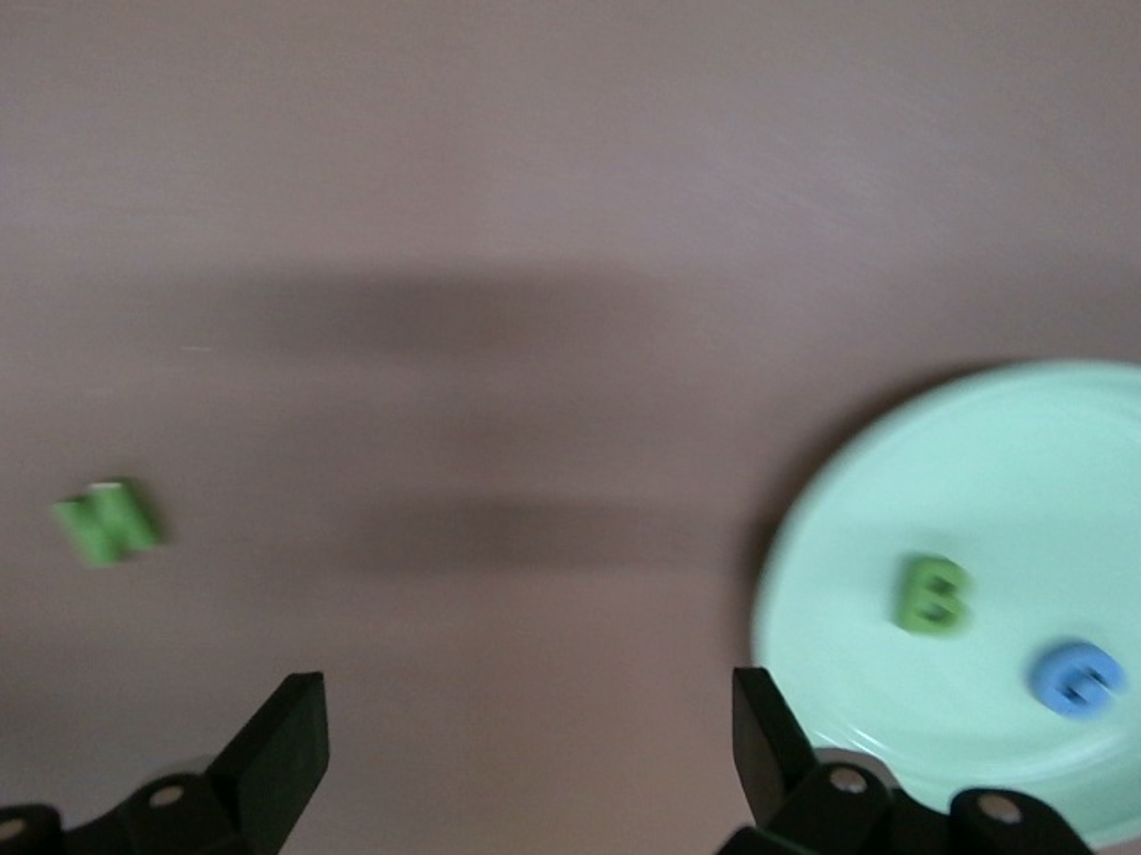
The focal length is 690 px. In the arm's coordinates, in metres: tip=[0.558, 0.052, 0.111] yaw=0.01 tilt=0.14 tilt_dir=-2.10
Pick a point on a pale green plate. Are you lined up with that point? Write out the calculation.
Pale green plate: at (1001, 499)
Going straight down, the gripper lands at: (566, 511)
Offset right in the picture ≈ 0.166 m
Offset up in the picture ≈ 0.008 m
Picture right, in the arm's axes = (cos(yaw), sin(yaw)) = (cos(0.01), sin(0.01)) = (1.000, 0.010)
Picture up, in the arm's axes = (-sin(yaw), cos(yaw)) = (-0.010, 1.000)
Move = offset right × picture right + offset up × picture up = 0.166 × (1.000, 0.010) + 0.008 × (-0.010, 1.000) = (0.166, 0.010) m
Target = tip + move = (0.558, 0.052) + (0.166, 0.010) = (0.724, 0.062) m
Distance to move = √(0.166² + 0.010²) = 0.166 m
Lined up (within 0.02 m)? 0.166 ≥ 0.02, so no
